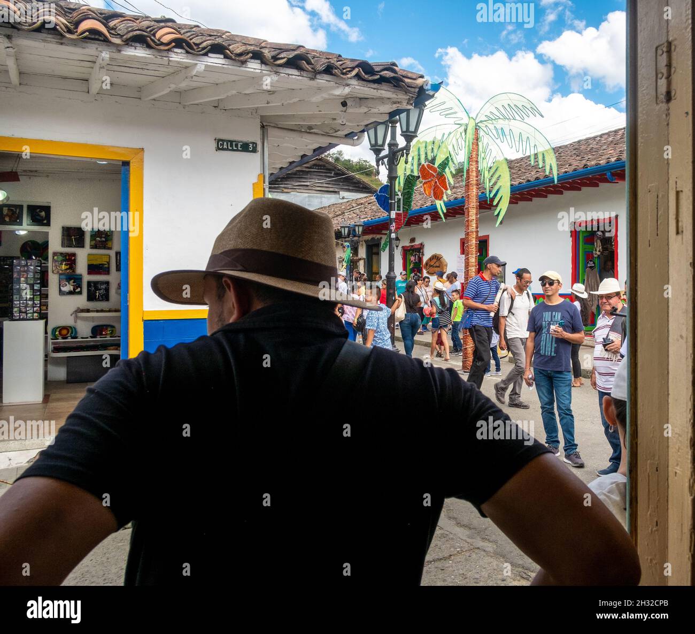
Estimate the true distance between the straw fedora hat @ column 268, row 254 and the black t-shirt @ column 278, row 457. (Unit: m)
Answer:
0.29 m
